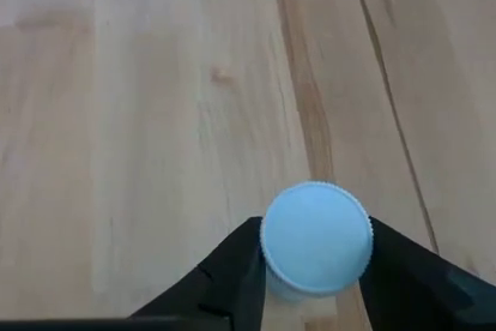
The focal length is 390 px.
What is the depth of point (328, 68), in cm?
18.4
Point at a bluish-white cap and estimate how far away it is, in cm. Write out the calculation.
Location: (316, 233)
Endpoints: (307, 181), (326, 297)
Span in the image = √((326 - 307)² + (297 - 181)²) = 118 px
Actual span ≈ 2.7 cm
Distance from the camera = focal length · actual span / span in the image = 390 · 2.7 / 118 = 8.9 cm
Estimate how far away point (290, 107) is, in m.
0.174
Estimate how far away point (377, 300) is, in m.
0.088
